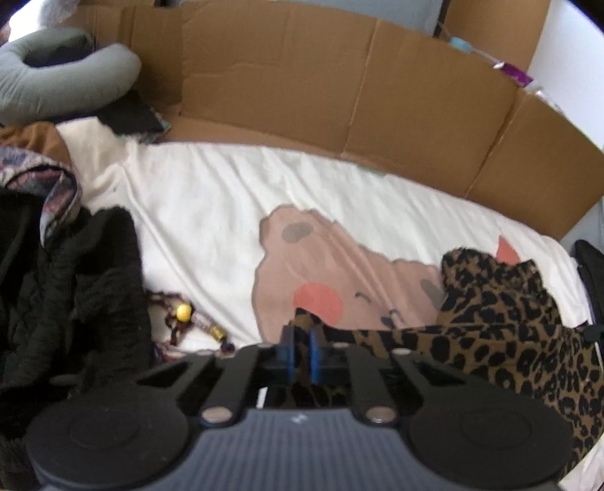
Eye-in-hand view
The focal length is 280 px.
Operator: Find a white bedsheet. Give the pixel, then the depth in m.
Robot: [196, 212], 0.228 m
Operator: Check whether the distance from the camera to the spot at [498, 148] is below 0.1 m.
Robot: No.
